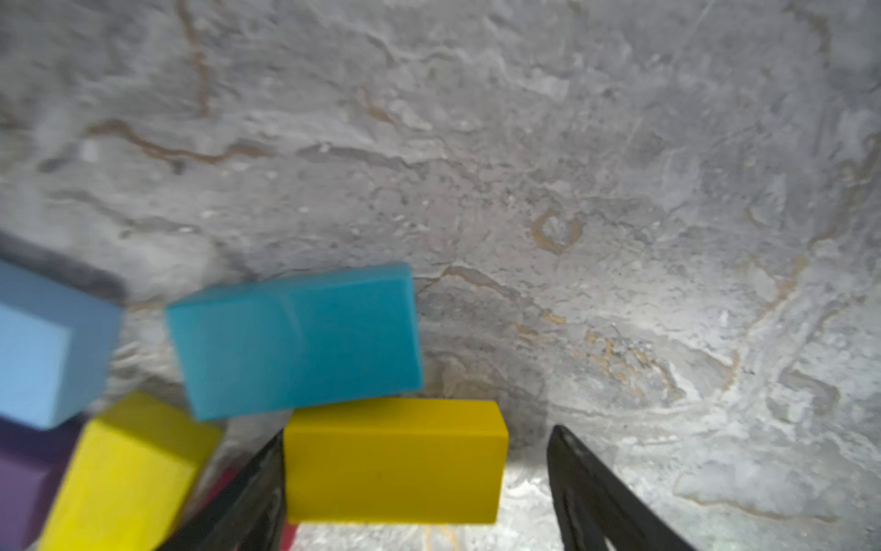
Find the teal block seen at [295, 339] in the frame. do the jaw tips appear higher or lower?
Lower
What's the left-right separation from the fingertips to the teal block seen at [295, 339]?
Left by 1.3 in
